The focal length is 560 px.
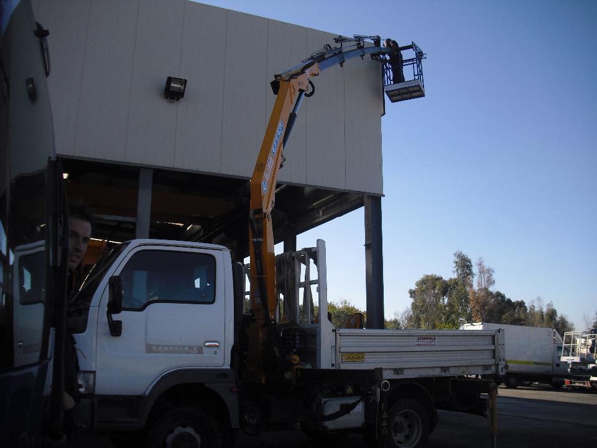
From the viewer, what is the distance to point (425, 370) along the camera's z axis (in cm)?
716

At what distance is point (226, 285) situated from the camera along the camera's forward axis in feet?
19.0

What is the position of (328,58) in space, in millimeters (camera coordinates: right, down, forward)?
(624, -3487, 11805)

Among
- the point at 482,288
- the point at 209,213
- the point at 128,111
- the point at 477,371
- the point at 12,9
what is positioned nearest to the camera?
the point at 12,9

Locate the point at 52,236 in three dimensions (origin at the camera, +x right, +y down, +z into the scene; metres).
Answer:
(-1.07, 0.06, 2.44)

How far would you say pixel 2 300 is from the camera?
183 centimetres

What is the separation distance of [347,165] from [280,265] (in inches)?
255

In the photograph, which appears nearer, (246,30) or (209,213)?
(246,30)

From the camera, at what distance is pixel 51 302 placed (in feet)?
7.79

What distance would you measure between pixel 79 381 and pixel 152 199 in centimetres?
1022

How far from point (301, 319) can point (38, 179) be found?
492 centimetres

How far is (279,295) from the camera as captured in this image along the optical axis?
23.8 ft

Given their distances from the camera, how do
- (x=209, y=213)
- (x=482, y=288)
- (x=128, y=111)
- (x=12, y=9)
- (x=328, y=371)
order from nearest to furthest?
(x=12, y=9) → (x=328, y=371) → (x=128, y=111) → (x=209, y=213) → (x=482, y=288)

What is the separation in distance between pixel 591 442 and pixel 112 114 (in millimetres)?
10454

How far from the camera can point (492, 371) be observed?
25.6 ft

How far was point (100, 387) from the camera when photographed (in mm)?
5062

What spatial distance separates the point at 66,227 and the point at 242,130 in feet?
32.6

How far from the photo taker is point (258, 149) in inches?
490

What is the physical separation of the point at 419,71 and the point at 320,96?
2548 millimetres

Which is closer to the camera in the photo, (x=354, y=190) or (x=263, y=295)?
(x=263, y=295)

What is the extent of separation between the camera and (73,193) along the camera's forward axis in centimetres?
1423

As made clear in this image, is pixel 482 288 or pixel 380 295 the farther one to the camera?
pixel 482 288

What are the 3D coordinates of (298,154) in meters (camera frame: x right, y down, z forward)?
(-0.01, -1.59, 12.85)
